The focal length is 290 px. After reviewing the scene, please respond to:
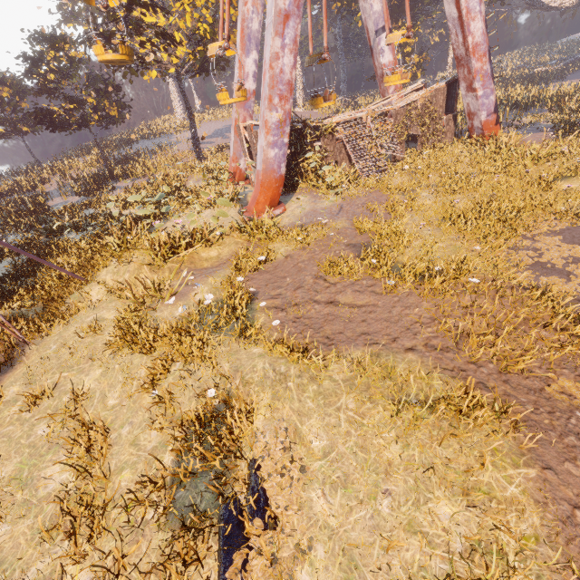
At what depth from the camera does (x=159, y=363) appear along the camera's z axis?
6.45 meters

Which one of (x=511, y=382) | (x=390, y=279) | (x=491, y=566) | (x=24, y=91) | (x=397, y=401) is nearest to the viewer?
(x=491, y=566)

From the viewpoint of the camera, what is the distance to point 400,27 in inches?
1300

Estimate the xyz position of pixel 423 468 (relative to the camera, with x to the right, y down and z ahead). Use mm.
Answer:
(1841, 2465, 3994)

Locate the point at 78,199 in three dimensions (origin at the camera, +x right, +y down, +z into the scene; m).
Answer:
(-18.80, -8.01, 25.77)

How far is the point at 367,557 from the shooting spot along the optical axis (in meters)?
3.50

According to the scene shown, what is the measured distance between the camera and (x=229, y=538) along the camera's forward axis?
393cm

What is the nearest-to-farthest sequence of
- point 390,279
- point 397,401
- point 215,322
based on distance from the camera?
1. point 397,401
2. point 215,322
3. point 390,279

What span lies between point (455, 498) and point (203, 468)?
3.59m

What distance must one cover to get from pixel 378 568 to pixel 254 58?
23.6m

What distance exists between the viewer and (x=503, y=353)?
548 centimetres

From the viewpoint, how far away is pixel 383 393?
16.4 feet

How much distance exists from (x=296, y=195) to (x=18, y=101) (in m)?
37.7

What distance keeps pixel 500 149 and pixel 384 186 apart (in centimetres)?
792

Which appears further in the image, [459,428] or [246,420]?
[246,420]

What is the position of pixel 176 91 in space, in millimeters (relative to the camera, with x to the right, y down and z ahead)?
(-21717, -37811, 55375)

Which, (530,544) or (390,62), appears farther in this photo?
(390,62)

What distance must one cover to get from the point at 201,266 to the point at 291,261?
12.9 feet

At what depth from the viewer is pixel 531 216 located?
35.5 feet

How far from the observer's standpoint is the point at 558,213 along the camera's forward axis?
10516mm

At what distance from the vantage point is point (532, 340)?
579cm

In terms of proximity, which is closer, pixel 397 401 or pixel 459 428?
pixel 459 428

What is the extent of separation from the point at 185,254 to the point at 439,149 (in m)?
17.3
